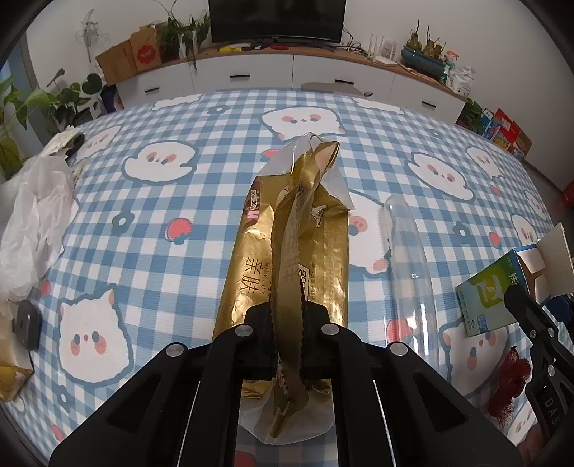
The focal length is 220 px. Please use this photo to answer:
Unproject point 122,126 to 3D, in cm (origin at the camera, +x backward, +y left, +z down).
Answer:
(-26.3, 27.5, -18.5)

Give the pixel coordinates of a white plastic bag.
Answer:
[32, 216]

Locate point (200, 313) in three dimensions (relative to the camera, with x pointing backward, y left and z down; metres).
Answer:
(-0.136, 0.058, 0.052)

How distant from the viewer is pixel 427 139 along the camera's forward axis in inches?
10.26

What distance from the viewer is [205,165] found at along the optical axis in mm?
206

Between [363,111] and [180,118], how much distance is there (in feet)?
0.883

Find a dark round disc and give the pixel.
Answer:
(27, 323)

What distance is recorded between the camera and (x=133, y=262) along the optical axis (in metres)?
0.151

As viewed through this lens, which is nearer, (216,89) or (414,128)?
(414,128)

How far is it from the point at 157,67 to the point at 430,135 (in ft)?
4.493

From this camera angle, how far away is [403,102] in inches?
39.83

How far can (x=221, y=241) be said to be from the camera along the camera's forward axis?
0.164m

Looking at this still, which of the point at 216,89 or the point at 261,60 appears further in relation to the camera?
the point at 216,89

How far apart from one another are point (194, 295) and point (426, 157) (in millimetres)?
303

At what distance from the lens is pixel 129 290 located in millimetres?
139

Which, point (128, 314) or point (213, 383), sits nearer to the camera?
point (213, 383)

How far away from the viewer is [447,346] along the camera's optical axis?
0.124 m

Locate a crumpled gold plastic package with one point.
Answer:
(287, 230)

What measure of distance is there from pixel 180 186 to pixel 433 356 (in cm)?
26.3

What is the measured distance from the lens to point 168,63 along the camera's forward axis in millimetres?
826

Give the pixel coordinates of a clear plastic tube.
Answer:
(409, 273)
